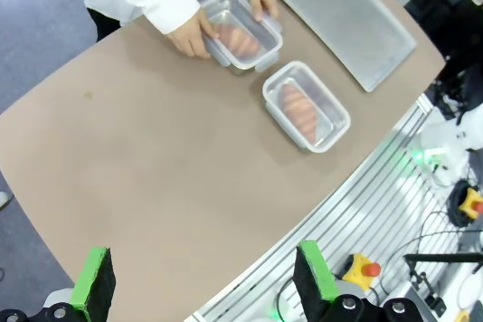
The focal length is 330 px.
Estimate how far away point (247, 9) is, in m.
0.700
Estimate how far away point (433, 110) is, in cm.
92.9
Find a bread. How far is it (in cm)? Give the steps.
Pixel: (298, 107)
Opposite edges: (280, 90), (316, 128)
Apparent size = √((316 - 280)² + (128 - 90)²) = 52 px
Physical size ≈ 11.7 cm
Depth = focal length · physical size / apparent size = 330 · 11.7 / 52 = 74.2 cm
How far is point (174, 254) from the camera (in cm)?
63.2
